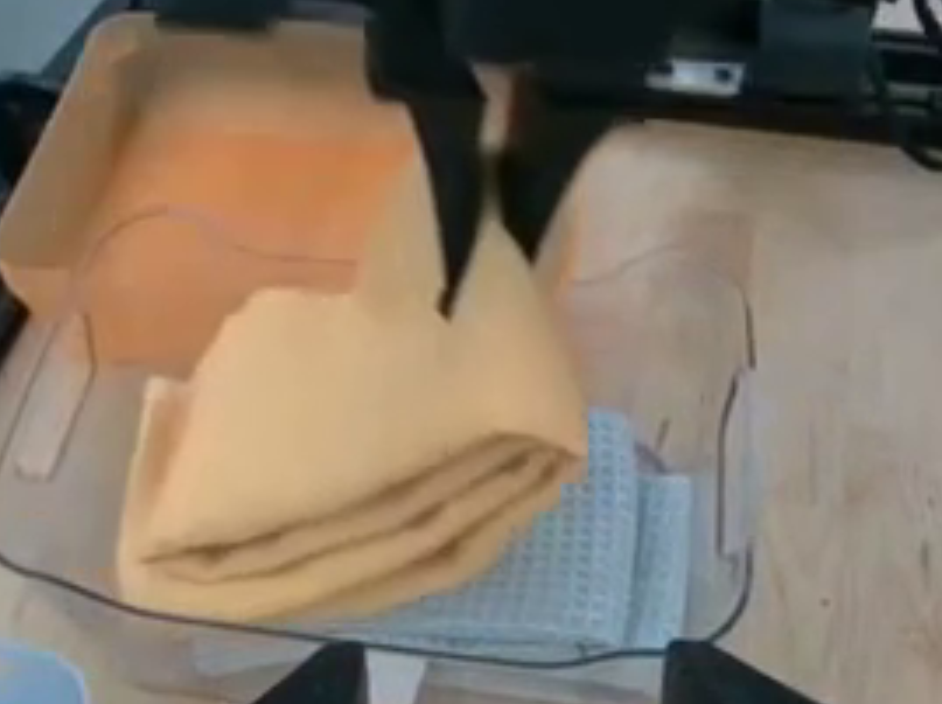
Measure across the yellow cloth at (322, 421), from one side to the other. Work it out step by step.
Physical span ≈ 13.0 cm
Edges: (240, 310), (444, 586)
Apparent span = √((444 − 240)² + (586 − 310)²) = 343 px
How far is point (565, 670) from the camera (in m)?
0.411
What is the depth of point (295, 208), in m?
0.588
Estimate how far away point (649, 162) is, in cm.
59.8
